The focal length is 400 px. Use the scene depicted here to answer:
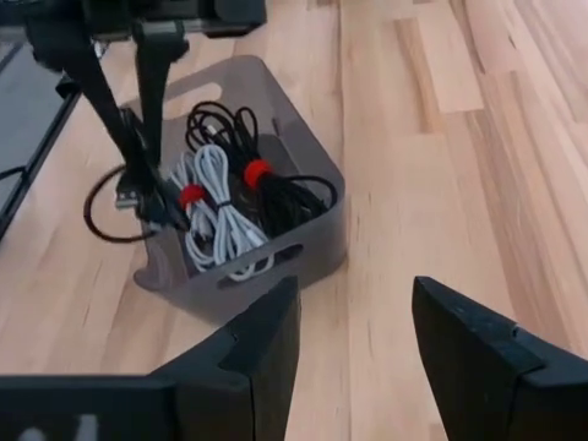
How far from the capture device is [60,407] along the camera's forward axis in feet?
0.119

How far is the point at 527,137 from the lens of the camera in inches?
12.95

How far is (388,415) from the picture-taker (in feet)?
0.767

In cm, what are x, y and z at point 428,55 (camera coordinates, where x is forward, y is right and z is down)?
(42.2, 14.6, -17.9)

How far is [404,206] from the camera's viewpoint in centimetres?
31.7

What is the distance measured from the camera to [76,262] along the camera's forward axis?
1.180ft

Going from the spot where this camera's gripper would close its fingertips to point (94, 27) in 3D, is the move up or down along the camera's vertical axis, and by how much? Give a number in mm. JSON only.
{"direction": "up", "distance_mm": 126}

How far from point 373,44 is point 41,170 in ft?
1.281

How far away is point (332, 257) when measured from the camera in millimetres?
281

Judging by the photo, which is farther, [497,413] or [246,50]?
[246,50]

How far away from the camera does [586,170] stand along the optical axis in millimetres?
298

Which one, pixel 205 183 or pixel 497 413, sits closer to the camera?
pixel 497 413

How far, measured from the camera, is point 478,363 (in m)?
0.069

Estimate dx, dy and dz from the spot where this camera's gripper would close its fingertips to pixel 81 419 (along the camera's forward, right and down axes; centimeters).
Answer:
(-7.1, -3.8, -0.2)

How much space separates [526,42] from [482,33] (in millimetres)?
48

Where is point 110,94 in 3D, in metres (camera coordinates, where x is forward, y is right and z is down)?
(0.239, -0.105, -0.073)

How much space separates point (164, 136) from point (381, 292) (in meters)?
0.238

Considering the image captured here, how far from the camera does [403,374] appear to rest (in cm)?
24.5

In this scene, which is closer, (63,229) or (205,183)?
(205,183)

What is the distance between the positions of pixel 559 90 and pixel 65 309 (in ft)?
1.555

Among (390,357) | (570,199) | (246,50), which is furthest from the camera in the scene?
(246,50)

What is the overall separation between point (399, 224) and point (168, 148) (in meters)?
0.221

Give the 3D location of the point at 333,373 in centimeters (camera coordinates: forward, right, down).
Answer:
(25.6, 2.6, 9.9)

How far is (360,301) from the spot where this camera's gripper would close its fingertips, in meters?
0.178

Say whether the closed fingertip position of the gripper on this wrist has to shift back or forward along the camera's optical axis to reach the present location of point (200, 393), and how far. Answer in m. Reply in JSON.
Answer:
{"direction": "back", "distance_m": 0.068}

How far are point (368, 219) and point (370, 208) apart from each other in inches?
0.44

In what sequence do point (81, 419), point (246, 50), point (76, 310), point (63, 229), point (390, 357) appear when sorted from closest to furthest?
point (81, 419) < point (390, 357) < point (76, 310) < point (63, 229) < point (246, 50)
